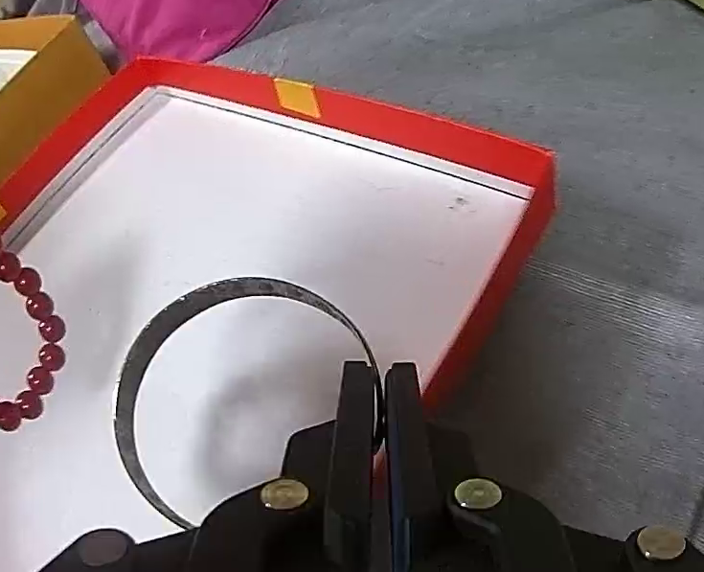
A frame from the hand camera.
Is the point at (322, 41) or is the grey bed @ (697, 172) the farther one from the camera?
the point at (322, 41)
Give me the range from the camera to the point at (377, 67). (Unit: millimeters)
305 millimeters
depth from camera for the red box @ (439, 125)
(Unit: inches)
8.4 inches
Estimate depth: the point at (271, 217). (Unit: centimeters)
24.9 centimeters
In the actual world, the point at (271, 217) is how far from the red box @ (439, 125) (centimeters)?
8.2 centimeters
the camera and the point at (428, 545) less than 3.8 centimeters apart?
no
